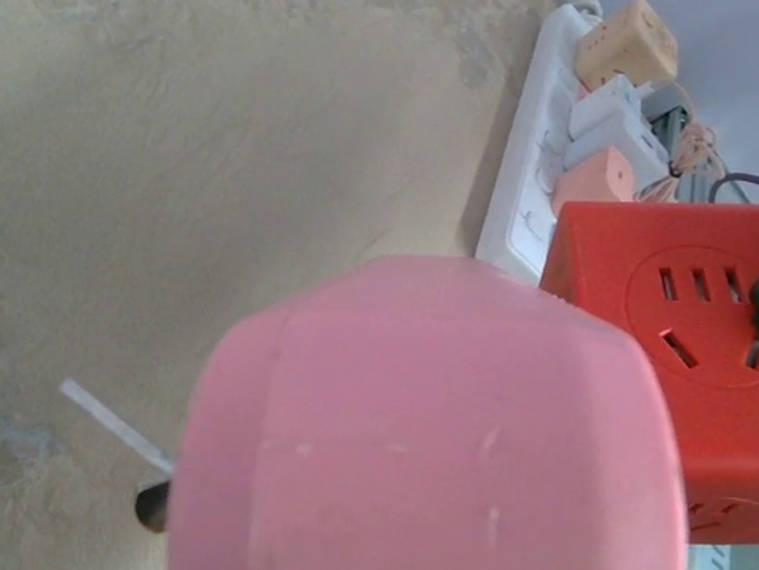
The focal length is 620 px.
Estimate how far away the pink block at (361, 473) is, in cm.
5.8
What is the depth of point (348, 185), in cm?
33.0
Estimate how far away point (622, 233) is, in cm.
12.2
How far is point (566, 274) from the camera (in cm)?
12.3
